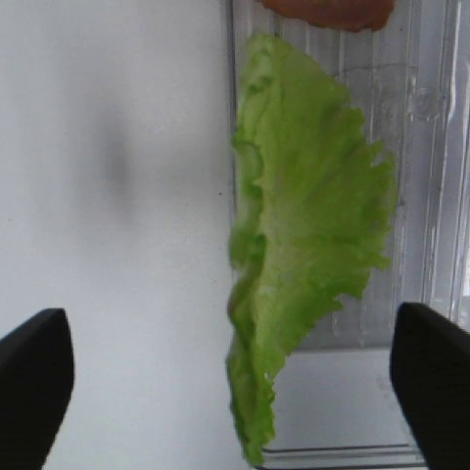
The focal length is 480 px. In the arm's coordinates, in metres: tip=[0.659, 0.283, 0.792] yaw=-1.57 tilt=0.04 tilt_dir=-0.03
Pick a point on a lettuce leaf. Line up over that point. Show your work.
Lettuce leaf: at (306, 256)
Spot straight below the gripper: (228, 246)
Offset right in the picture ≈ 0.027 m
Offset up in the picture ≈ 0.003 m
Picture right, in the arm's axes = (cos(yaw), sin(yaw)) = (cos(-1.57), sin(-1.57)) = (0.001, -1.000)
Picture up, in the arm's axes = (-sin(yaw), cos(yaw)) = (1.000, 0.001)
Move = offset right × picture right + offset up × picture up = 0.027 × (0.001, -1.000) + 0.003 × (1.000, 0.001) = (0.003, -0.027) m
New position = tip + move = (0.659, 0.283) + (0.003, -0.027) = (0.662, 0.256) m
Length of the move = √(0.003² + (-0.027)²) = 0.027 m
Lined up before moving (within 0.02 m)? 0.027 ≥ 0.02, so no
